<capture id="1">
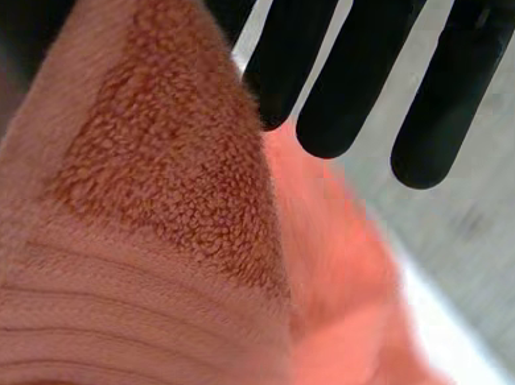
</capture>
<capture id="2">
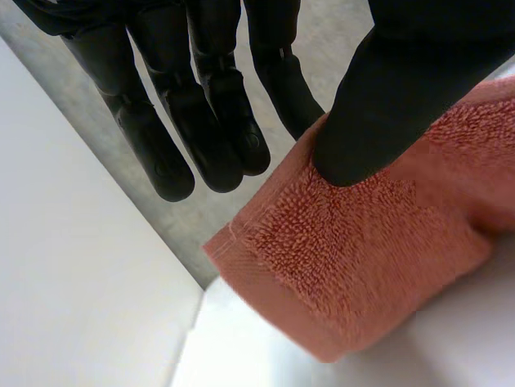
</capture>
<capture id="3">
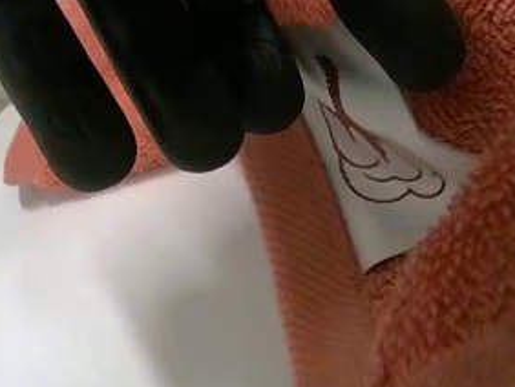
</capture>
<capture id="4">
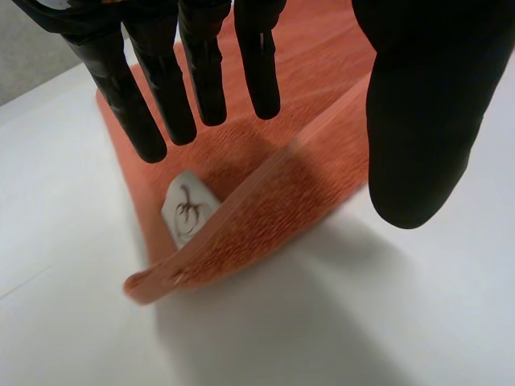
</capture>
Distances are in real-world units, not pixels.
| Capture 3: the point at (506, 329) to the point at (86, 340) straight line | 0.122 meters |
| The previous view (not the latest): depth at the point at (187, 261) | 0.187 meters |
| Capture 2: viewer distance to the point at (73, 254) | 0.371 meters |
